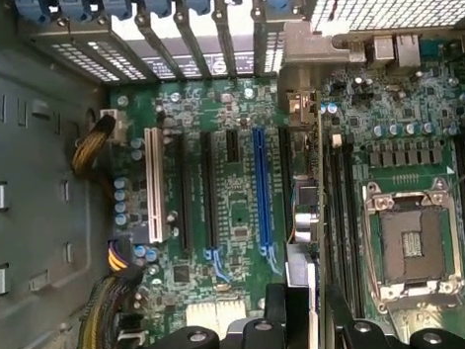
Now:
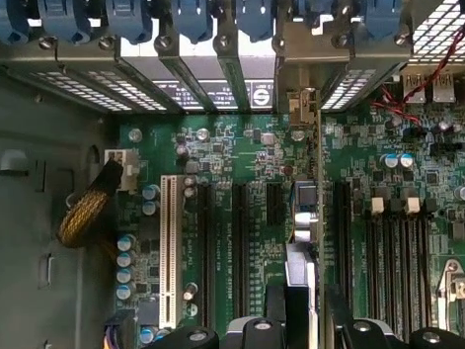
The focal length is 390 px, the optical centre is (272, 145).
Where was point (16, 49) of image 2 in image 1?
[42, 27]
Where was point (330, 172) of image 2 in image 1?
[275, 121]
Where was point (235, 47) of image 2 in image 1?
[187, 20]
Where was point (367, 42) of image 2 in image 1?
[273, 12]
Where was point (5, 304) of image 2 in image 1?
[41, 204]
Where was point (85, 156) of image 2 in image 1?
[85, 115]
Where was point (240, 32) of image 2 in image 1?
[190, 9]
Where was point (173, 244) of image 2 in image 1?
[157, 180]
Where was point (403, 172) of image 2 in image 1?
[331, 118]
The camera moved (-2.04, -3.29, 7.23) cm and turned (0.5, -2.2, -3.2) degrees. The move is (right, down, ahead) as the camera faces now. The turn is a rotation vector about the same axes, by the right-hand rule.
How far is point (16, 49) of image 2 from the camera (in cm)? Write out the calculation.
In image 1: (42, 27)
Lens distortion: small
With the camera's turn undone = (42, 27) rotated by (-0.5, 2.2, 3.2) degrees = (69, 21)
Disparity in x = 69 - 16 = 53 px
Pixels from centre = 69 - 272 = -203 px
Depth = (focal length × move right - pixels from centre × move ahead) / disparity = (390 × (-2.04) - (-203) × 7.23) / 53 = (-795.6 - (-1467.69)) / 53 = 672.09 / 53 = 12.7 cm
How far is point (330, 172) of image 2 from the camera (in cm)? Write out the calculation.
In image 1: (275, 121)
Lens distortion: small
With the camera's turn undone = (275, 121) rotated by (-0.5, 2.2, 3.2) degrees = (291, 125)
Disparity in y = 125 - 172 = -47 px
Pixels from centre = 125 - 145 = -20 px
Depth = (focal length × move down - pixels from centre × move ahead) / disparity = (390 × (-3.29) - (-20) × 7.23) / (-47) = (-1283.1 - (-144.6)) / (-47) = -1138.5 / (-47) = 24.2 cm
